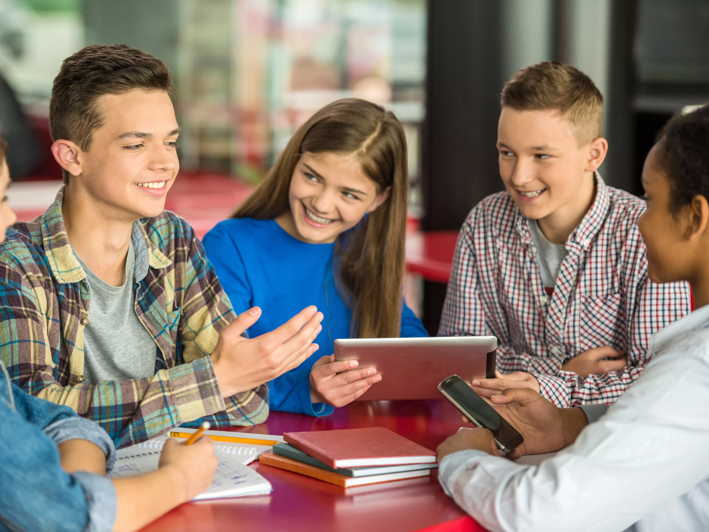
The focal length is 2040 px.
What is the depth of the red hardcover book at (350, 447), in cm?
267.7
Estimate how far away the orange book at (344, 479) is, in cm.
264.7
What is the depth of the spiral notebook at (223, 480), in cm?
265.0
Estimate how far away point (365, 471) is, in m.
2.652
